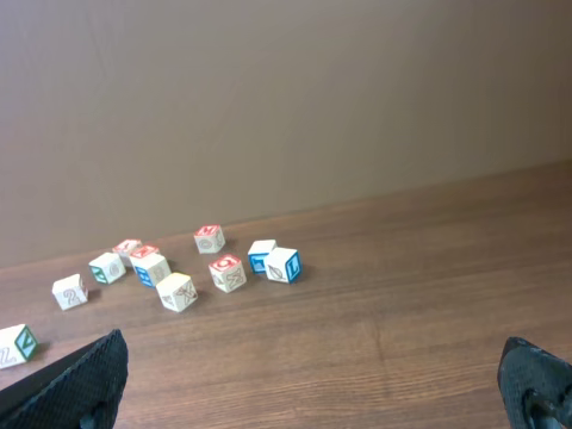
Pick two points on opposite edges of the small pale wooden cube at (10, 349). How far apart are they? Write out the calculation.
Physical size ≈ 3.9 cm
Edge pixels: (5, 329), (15, 365)
Apparent size = √((15 − 5)² + (365 − 329)²) = 37 px
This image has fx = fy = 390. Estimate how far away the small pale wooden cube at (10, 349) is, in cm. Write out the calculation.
Distance = focal length × physical size ÷ apparent size = 390 × 3.9 ÷ 37 = 41.1 cm
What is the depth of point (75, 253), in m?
0.640
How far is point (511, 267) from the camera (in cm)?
40.9
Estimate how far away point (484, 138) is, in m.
0.613
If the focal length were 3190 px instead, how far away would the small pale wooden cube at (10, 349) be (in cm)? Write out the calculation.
Distance = focal length × physical size ÷ apparent size = 3190 × 3.9 ÷ 37 = 336.2 cm
